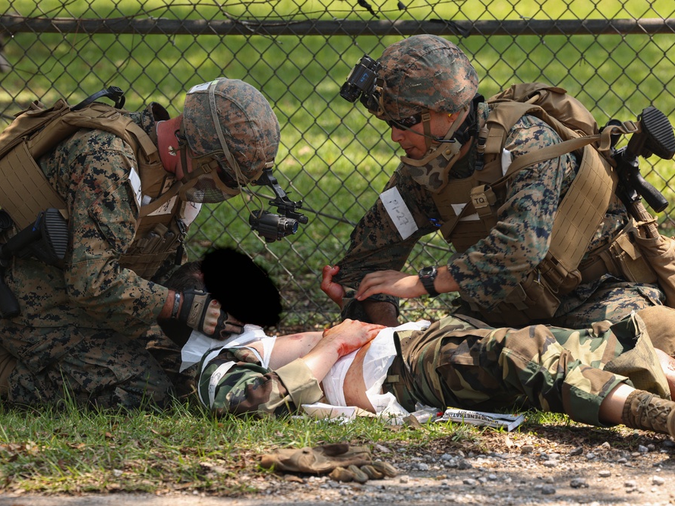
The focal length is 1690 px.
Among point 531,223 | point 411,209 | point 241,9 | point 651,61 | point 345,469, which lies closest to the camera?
point 345,469

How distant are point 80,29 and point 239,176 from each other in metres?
2.09

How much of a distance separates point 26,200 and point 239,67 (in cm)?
1703

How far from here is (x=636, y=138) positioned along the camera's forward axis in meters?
7.79

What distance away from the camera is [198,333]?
767 centimetres

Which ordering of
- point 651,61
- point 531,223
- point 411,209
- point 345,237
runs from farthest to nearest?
point 651,61 > point 345,237 > point 411,209 > point 531,223

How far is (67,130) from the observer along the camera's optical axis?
7.31 m

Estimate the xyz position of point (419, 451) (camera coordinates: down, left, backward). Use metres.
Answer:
(0.74, -0.31, -6.31)

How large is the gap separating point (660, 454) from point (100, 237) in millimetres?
2442

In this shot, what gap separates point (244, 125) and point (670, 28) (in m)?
2.66

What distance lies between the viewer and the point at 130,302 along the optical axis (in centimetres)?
716

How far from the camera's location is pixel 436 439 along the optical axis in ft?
21.3

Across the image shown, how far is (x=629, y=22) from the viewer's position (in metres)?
8.63

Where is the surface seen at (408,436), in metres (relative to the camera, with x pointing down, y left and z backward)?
(0.71, -0.27, -6.52)

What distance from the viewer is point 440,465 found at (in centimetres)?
606

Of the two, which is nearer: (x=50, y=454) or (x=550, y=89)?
(x=50, y=454)

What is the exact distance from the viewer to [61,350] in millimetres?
7541

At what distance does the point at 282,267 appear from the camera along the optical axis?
34.2 feet

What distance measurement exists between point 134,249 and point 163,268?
82 cm

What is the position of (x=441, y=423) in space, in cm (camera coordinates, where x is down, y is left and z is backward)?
(69, -42, -679)

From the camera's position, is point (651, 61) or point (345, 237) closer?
point (345, 237)

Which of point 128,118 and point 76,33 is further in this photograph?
point 76,33

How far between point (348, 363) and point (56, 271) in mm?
1363
